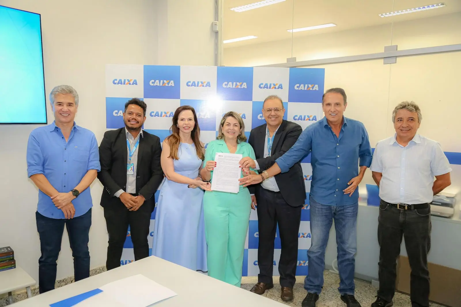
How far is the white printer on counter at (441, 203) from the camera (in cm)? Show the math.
Endpoints: (430, 205), (455, 205)
Real size ≈ 26.7 cm
Apparent size = 455 − 430 = 25 px
Focal length ≈ 300 px
Distance = focal length × real size ÷ apparent size = 300 × 26.7 ÷ 25 = 320.4 cm
